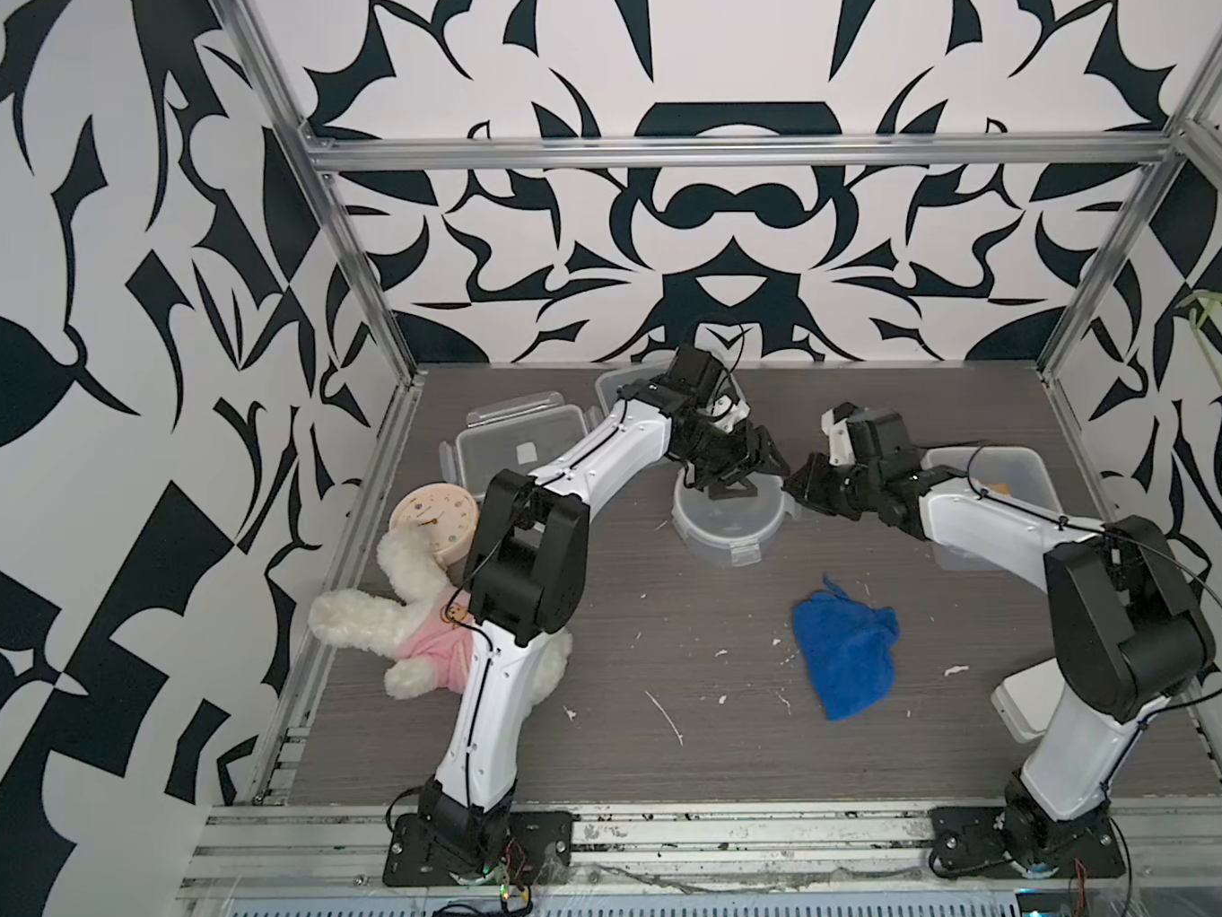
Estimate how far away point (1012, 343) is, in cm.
123.7
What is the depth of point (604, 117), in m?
0.928
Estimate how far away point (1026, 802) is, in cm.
67.3
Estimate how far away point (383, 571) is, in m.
0.894
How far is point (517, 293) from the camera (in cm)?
114.7
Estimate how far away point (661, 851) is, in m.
0.758
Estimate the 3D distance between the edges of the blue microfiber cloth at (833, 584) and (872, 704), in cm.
16.3
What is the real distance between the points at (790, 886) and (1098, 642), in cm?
45.6
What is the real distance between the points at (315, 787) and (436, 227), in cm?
77.8
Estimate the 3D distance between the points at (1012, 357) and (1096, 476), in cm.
26.5
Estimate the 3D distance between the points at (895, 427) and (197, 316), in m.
0.792
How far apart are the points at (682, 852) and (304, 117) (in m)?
1.042
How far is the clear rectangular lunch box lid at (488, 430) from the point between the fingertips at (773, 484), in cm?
49.8
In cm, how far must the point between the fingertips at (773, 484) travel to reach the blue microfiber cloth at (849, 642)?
22.7
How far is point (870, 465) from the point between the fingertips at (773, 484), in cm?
20.7
